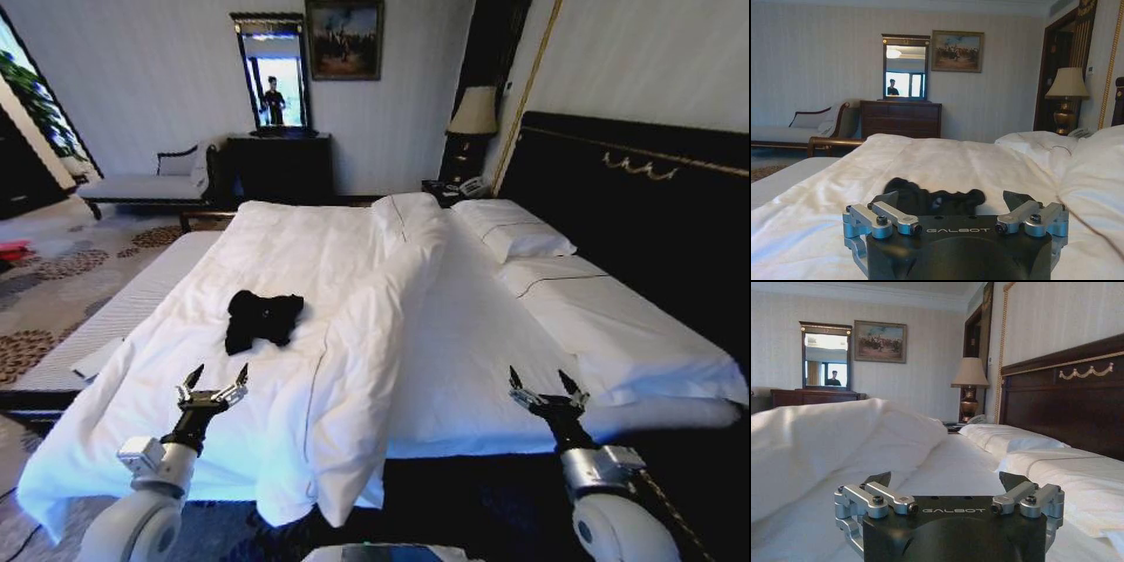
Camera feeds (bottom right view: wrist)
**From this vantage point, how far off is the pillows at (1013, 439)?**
4.2 feet

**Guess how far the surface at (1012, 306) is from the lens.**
6.9 feet

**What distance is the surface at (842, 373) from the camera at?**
11.7 feet

